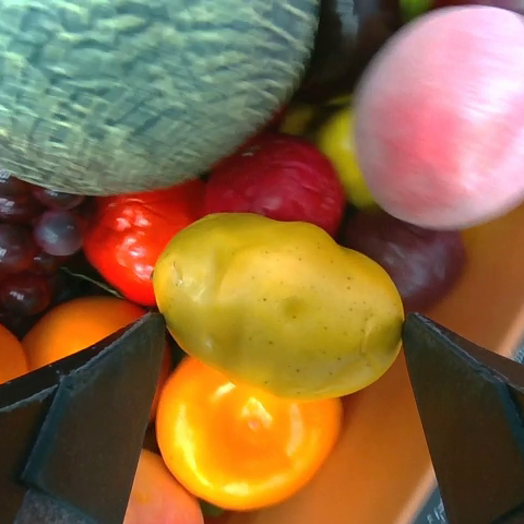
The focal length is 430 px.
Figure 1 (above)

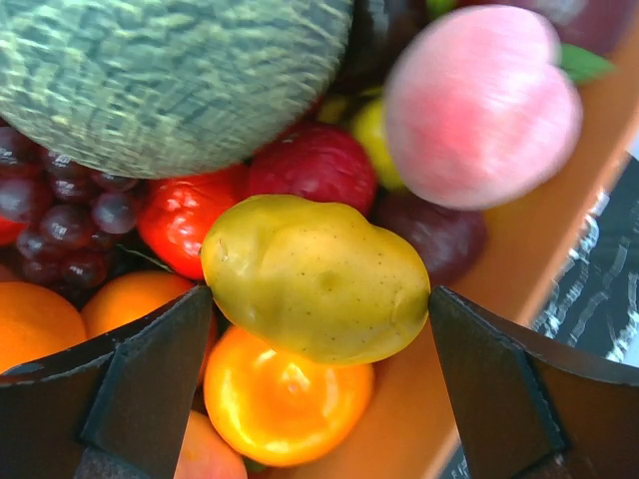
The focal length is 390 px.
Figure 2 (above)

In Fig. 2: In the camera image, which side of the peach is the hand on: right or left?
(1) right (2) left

(2)

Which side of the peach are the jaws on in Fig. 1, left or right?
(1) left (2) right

(1)

